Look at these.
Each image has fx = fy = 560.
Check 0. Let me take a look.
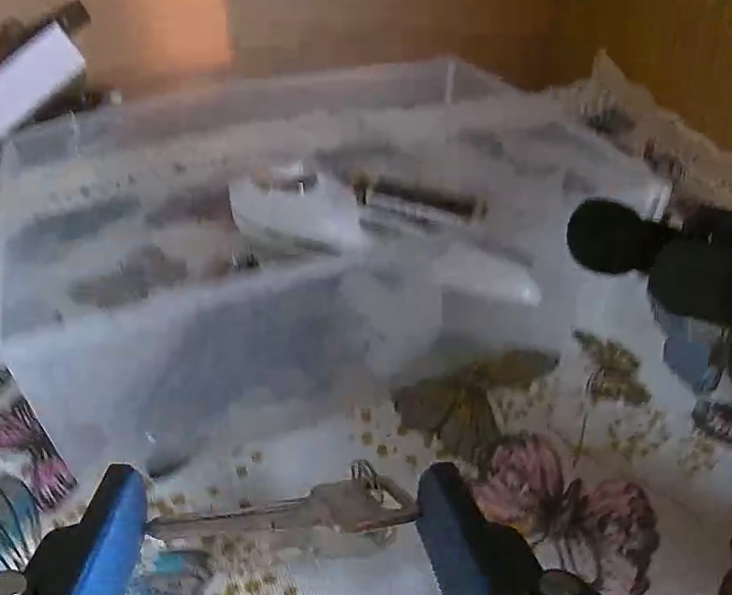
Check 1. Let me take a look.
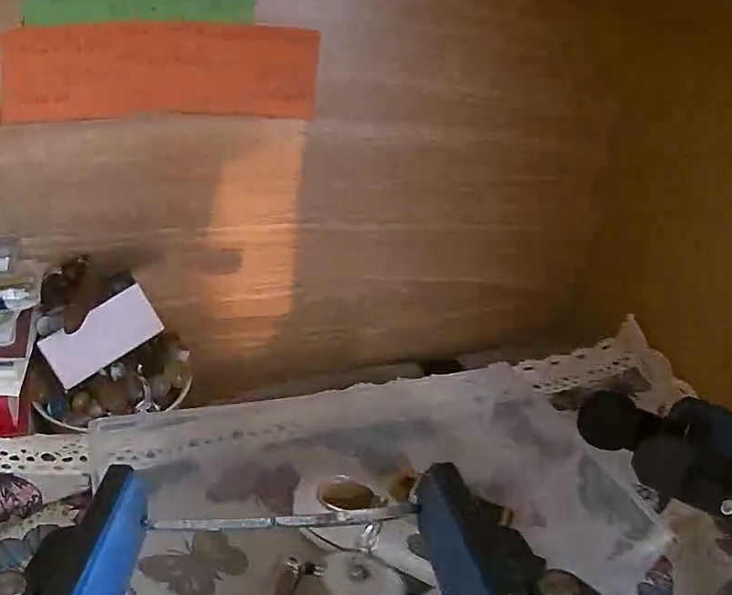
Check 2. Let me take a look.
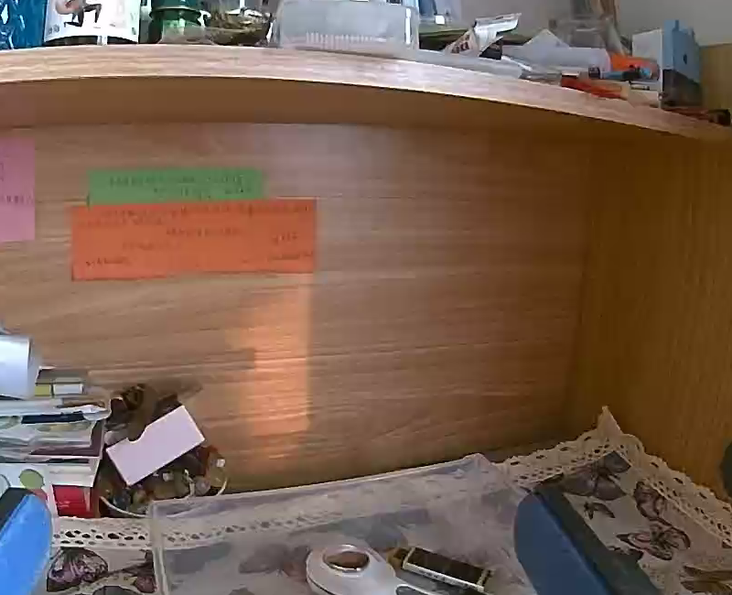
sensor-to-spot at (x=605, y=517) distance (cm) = 44.4
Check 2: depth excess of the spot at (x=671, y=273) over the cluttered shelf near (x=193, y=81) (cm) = 24.1
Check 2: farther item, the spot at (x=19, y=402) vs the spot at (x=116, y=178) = spot at (x=116, y=178)
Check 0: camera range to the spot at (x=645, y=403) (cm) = 21.7
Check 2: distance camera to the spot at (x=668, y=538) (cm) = 41.9
